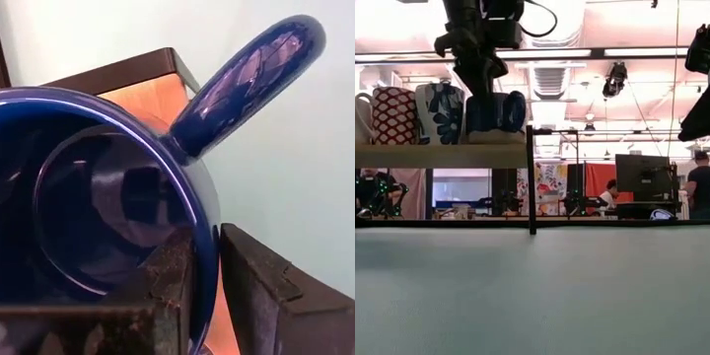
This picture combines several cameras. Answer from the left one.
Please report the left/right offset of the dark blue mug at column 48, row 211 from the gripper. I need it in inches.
Left by 2.6 inches
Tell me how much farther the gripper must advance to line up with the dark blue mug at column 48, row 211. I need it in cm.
~3.0 centimetres
